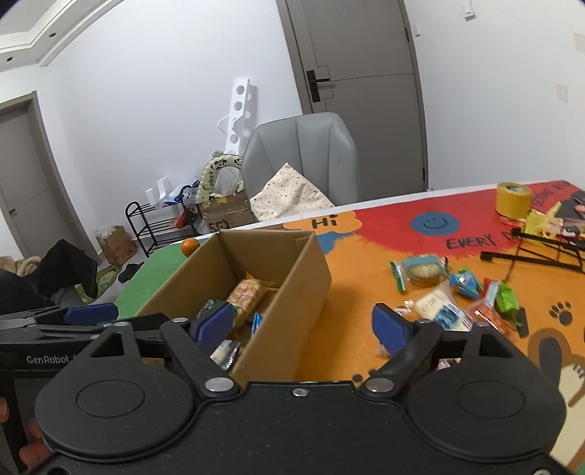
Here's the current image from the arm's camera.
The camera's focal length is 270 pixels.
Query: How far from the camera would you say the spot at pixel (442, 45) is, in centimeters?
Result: The spot at pixel (442, 45) sits about 108.0 centimeters away.
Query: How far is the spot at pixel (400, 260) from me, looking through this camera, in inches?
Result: That's 15.9 inches.
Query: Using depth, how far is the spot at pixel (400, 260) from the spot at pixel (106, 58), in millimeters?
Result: Straight line: 2584 millimeters.
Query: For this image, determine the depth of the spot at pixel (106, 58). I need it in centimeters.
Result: That's 145.6 centimeters.
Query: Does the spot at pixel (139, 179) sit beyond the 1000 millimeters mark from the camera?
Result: yes
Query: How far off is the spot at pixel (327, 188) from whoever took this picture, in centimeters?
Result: Estimated at 110.4 centimeters.
